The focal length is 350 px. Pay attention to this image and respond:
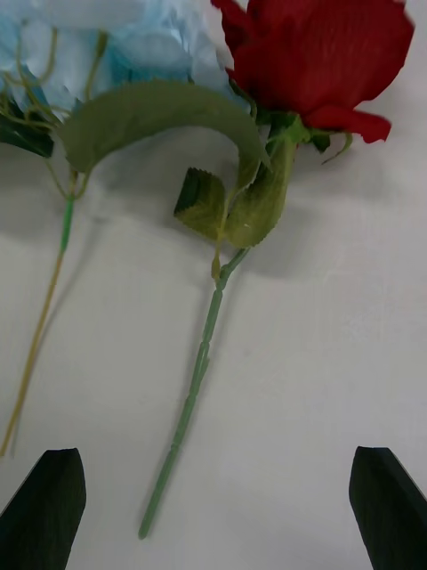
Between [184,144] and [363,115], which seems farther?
[184,144]

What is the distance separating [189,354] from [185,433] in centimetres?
4.7

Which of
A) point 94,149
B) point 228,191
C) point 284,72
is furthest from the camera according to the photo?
point 228,191

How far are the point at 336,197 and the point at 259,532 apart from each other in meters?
0.193

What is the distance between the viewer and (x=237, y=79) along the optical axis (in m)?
0.153

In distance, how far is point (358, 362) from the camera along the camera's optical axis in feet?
0.610

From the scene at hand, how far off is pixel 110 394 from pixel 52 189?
0.438ft

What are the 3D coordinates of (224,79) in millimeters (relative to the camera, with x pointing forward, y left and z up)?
(153, -7, 91)

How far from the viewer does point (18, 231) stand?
225mm

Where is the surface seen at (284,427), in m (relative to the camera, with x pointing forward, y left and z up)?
(0.194, -0.042, -0.079)

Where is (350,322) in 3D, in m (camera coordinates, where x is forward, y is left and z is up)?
(0.186, -0.076, -0.020)

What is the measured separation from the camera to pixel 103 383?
0.215 m

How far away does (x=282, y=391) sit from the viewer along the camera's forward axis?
194 millimetres

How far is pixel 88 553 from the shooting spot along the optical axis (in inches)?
8.62

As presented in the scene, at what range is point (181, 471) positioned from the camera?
0.677 feet

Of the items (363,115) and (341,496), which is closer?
(363,115)

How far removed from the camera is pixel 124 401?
213 mm

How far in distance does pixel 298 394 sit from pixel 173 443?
0.079 m

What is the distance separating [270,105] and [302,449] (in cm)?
17.7

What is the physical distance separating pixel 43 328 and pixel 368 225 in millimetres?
203

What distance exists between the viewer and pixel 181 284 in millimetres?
204

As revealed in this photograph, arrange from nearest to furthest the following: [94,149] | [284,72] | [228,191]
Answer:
[284,72], [94,149], [228,191]

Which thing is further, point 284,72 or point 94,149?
point 94,149
